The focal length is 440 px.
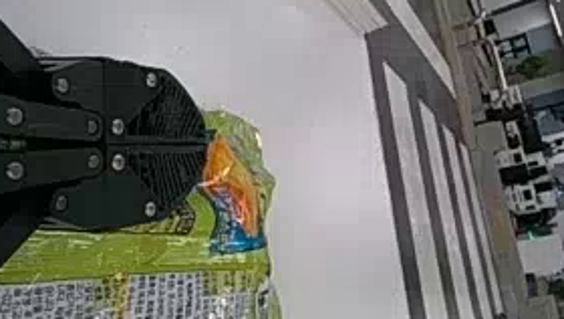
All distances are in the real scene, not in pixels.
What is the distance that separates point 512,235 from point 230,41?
7.639 meters

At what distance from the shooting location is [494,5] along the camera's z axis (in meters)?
12.930

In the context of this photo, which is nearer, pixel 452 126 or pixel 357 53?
pixel 357 53

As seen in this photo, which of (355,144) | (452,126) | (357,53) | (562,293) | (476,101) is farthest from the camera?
(562,293)

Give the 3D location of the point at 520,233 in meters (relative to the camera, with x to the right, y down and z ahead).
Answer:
(4.738, 1.474, 8.190)

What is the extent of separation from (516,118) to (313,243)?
8992 mm

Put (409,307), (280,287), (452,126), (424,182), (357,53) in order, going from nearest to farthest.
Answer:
1. (280,287)
2. (357,53)
3. (409,307)
4. (424,182)
5. (452,126)

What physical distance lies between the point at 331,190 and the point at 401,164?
2.890 m

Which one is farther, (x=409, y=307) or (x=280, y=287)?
(x=409, y=307)

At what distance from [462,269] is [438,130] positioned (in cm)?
153.0

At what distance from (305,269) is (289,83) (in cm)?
18.1

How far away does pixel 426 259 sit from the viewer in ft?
10.425

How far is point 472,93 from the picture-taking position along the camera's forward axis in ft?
23.182

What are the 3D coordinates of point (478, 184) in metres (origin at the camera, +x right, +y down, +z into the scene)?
(2.960, 0.384, 6.284)

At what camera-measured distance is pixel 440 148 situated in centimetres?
452.7

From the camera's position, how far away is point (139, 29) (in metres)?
0.293

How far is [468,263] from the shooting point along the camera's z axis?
4328mm

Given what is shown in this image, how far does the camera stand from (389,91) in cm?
342.4

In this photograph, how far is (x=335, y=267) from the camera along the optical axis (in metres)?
0.425

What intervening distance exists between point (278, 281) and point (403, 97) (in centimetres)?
363.2

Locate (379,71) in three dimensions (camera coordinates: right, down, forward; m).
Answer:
(0.758, -0.679, 3.297)

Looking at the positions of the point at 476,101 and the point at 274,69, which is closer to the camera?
the point at 274,69

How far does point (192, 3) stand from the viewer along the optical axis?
343mm
